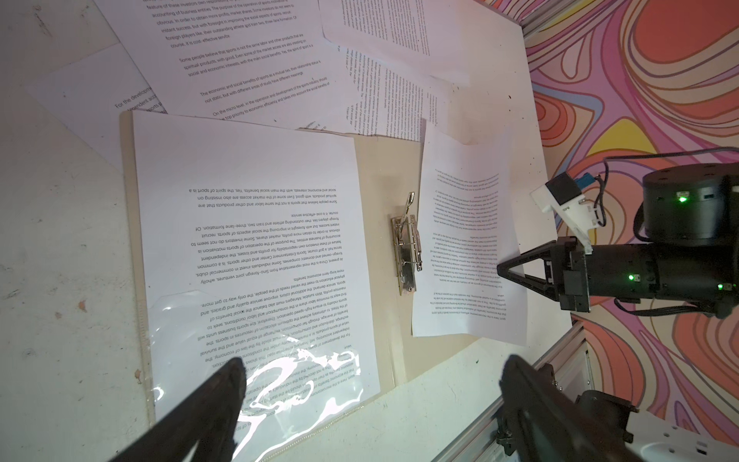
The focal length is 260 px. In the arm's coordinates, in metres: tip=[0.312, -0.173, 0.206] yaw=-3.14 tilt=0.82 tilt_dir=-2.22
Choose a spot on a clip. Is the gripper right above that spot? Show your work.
Clip: pixel (406, 241)
Going straight down, the gripper lands at: (258, 310)
Error right in the image ≈ 0.186 m
Error up in the image ≈ 0.073 m
Image right, in the arm's axes = (cos(yaw), sin(yaw)) = (cos(-3.14), sin(-3.14)) = (-1.000, -0.002)
Image up, in the arm's axes = (-sin(yaw), cos(yaw)) = (0.002, -1.000)
Move = error right × image right + error up × image up = 0.186 × (-1.000, -0.002) + 0.073 × (0.002, -1.000) = (-0.186, -0.073) m
Target = tip + move = (0.312, -0.173) + (-0.186, -0.073) = (0.126, -0.246) m
Distance to move = √((-0.186)² + (-0.073)²) = 0.200 m
Lined up (within 0.02 m)? 0.200 ≥ 0.02, so no
